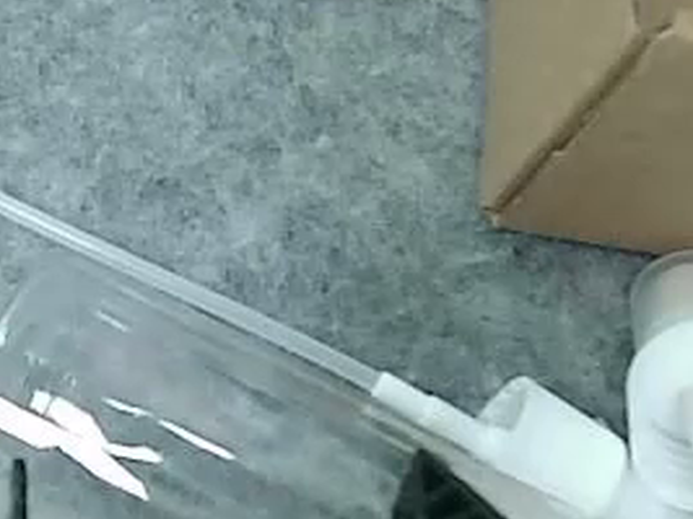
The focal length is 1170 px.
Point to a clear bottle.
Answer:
(115, 413)

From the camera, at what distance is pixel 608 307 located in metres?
0.212

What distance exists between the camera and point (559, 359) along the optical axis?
0.204 meters

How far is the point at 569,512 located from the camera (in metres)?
0.172

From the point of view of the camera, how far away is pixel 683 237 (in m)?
0.214

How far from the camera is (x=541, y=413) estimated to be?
177mm
